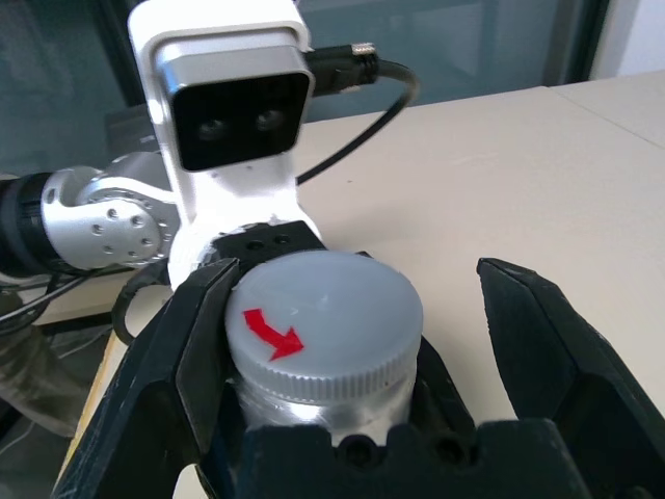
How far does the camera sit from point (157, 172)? 209 millimetres.
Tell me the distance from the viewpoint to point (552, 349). 83 millimetres.
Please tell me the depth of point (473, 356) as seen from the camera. 272 millimetres.
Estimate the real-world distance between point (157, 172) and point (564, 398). 198 millimetres.
